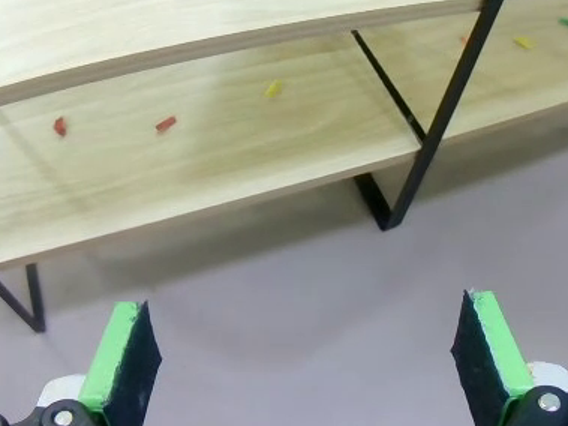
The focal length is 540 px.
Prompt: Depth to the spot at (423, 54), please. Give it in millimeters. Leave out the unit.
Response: 550

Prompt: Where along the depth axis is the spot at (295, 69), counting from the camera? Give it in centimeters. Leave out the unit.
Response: 52

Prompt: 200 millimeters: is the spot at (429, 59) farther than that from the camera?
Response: yes

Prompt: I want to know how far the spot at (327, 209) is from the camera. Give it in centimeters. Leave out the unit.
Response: 61

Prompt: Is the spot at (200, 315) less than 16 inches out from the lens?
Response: no

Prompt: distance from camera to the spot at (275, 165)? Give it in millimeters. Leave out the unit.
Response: 457

